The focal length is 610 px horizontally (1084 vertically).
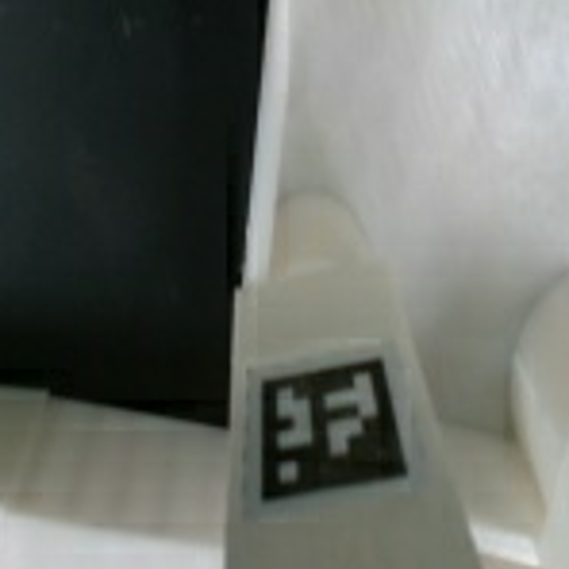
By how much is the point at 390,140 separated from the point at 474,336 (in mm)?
36

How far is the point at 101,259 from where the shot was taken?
0.479ft

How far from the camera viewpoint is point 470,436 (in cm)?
15.5

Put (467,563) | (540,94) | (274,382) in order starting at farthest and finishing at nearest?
1. (540,94)
2. (274,382)
3. (467,563)

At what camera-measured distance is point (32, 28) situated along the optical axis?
0.134 m

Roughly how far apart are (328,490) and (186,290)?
0.075m

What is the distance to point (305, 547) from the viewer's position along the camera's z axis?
2.99 inches

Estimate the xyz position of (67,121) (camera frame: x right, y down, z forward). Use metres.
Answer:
(-0.050, -0.021, 0.138)

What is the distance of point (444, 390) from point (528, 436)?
2.0 centimetres

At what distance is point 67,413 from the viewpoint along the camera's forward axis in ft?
0.493

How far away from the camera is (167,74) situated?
0.137 meters

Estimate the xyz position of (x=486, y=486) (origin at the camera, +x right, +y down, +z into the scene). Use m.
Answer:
(0.047, 0.027, 0.143)

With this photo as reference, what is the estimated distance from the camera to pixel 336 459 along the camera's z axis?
0.086 meters

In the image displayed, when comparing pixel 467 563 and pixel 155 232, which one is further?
pixel 155 232

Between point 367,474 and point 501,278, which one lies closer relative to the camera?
point 367,474

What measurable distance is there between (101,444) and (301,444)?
74 millimetres

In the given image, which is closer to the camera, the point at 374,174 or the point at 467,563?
the point at 467,563

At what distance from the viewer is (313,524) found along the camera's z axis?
7.8 cm

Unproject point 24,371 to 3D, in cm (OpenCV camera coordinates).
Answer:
(-6.6, 1.2, 15.2)

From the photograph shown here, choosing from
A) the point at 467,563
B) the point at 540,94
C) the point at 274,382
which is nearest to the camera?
the point at 467,563

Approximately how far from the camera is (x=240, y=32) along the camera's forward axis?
0.136 metres

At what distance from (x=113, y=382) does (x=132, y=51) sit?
0.048 meters
